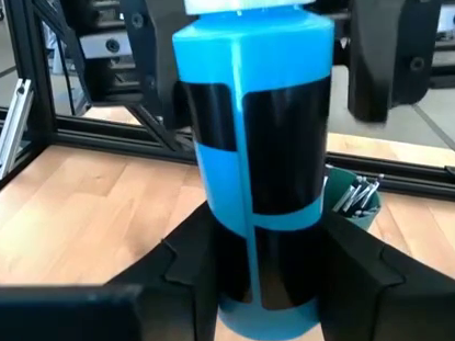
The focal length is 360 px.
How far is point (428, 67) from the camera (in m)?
0.13
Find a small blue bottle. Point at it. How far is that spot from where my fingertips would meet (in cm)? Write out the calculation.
Where the fingertips would meet: pixel (266, 214), depth ≈ 10.9 cm
Small blue bottle: pixel (253, 50), depth ≈ 6.5 cm
Ahead = object depth − fingertip depth = 6.5 − 10.9 = -4.4 cm
Right of the fingertips ≈ -0.7 cm
Down from the fingertips ≈ -3.7 cm
Total distance = √(ahead² + right² + down²) = √((-4.4)² + (-0.7)² + (-3.7)²) = 5.8 cm
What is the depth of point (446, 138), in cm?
284.6
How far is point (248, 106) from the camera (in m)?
0.07
